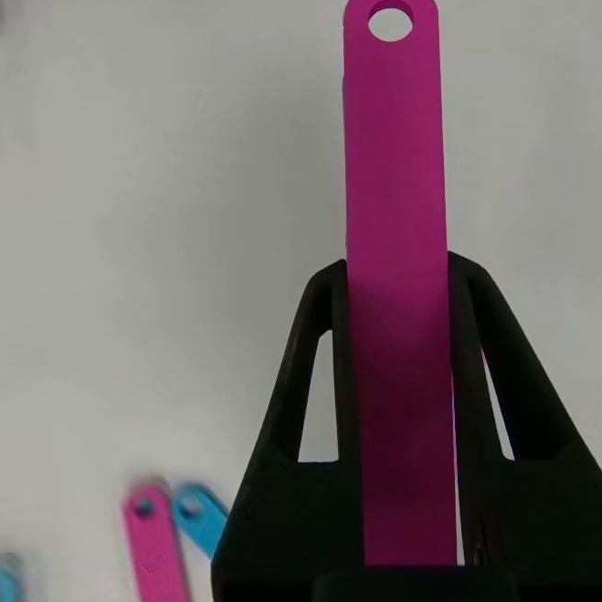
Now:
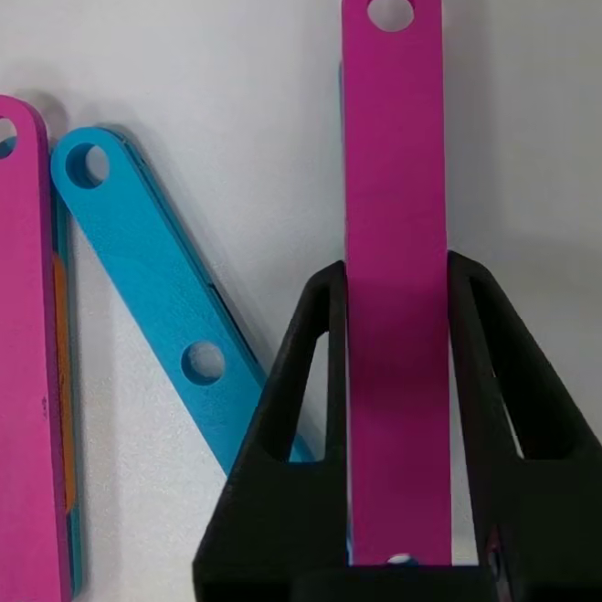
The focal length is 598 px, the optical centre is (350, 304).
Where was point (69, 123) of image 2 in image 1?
[173, 488]
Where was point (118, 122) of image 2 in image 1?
[199, 482]
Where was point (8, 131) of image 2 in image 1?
[142, 500]
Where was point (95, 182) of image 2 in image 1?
[194, 514]
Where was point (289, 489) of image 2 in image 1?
on the gripper
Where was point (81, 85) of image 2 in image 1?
[176, 468]
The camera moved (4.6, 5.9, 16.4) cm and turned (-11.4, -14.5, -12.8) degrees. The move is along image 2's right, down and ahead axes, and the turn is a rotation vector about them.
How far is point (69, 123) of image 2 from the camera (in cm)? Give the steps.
Same point in image 1: (173, 488)
Lens distortion: small
Corrected for the turn = (173, 488) rotated by (11.4, 14.5, 12.8) degrees = (311, 335)
Parallax in x = 311 - 69 = 242 px
Pixels from centre = 311 - 350 = -39 px
Depth = (focal length * move right - pixels from centre * move ahead) / parallax = (598 * 4.6 - (-39) * 16.4) / 242 = (2750.8 - (-639.6)) / 242 = 3390.4 / 242 = 14.0 cm
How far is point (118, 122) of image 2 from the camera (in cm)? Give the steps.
Same point in image 1: (199, 482)
Lens distortion: small
Corrected for the turn = (199, 482) rotated by (11.4, 14.5, 12.8) degrees = (335, 336)
Parallax in x = 335 - 118 = 217 px
Pixels from centre = 335 - 350 = -15 px
Depth = (focal length * move right - pixels from centre * move ahead) / parallax = (598 * 4.6 - (-15) * 16.4) / 217 = (2750.8 - (-246)) / 217 = 2996.8 / 217 = 13.8 cm
